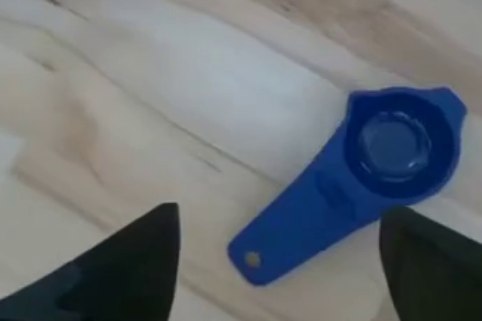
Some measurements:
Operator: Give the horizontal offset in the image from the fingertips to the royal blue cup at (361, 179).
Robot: right by 4.4 cm
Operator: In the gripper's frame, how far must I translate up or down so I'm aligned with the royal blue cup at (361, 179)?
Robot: down by 3.0 cm
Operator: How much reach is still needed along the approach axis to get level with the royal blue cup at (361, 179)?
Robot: 9.4 cm
